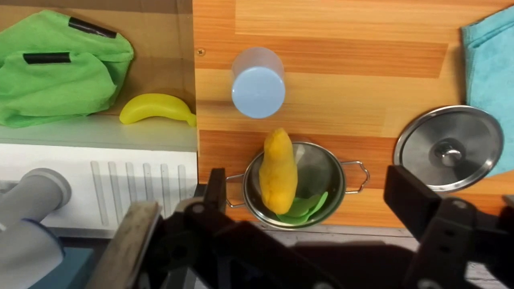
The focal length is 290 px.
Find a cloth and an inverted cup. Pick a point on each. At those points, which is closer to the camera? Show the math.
Cloth: pixel (492, 64), depth ~ 25.7 cm
Inverted cup: pixel (258, 92), depth ~ 20.9 cm
Compare the depths: 20.9 < 25.7
Answer: inverted cup
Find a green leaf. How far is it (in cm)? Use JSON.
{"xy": [303, 210], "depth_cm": 28.0}
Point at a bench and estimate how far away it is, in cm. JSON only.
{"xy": [362, 92], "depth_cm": 27.7}
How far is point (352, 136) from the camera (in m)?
0.296
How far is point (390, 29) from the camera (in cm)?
25.3
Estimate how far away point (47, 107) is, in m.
0.334
